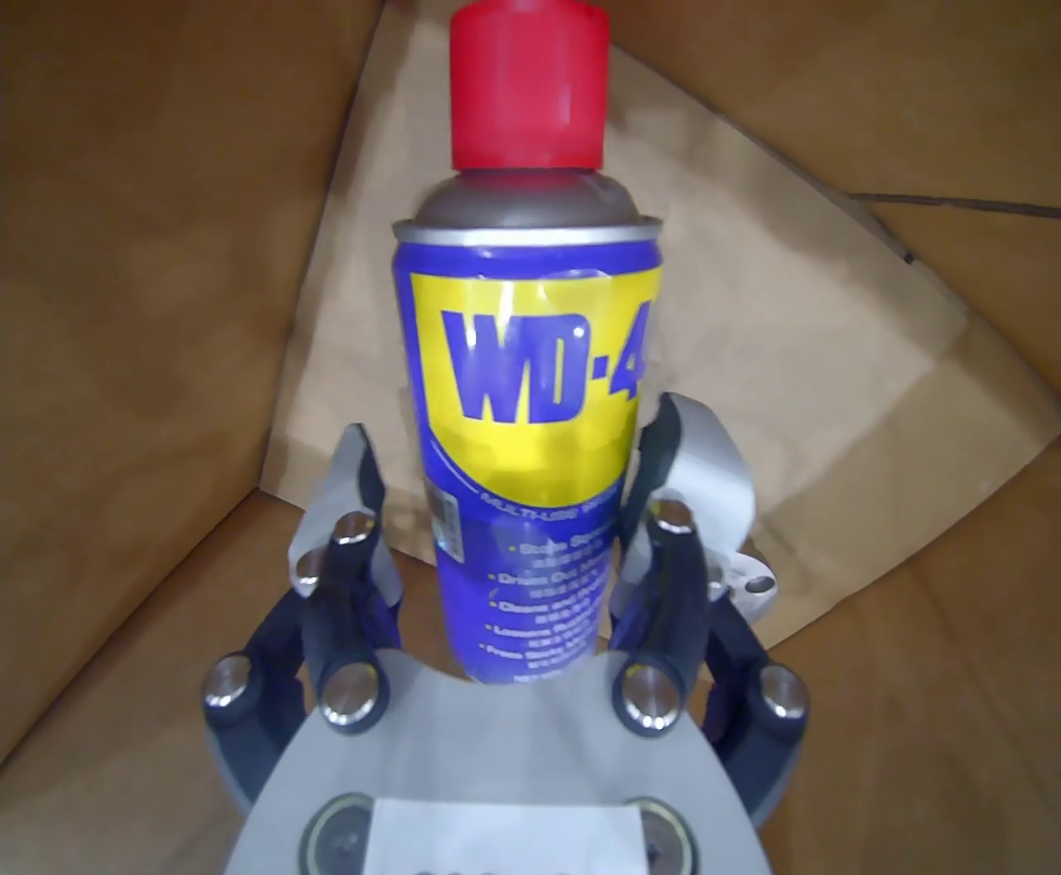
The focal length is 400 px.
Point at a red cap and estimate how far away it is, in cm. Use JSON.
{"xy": [528, 65], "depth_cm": 6.6}
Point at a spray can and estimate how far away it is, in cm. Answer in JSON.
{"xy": [528, 263], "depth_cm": 7.0}
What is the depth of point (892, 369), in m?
0.133
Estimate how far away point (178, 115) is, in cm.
6.6
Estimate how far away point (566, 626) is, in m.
0.112
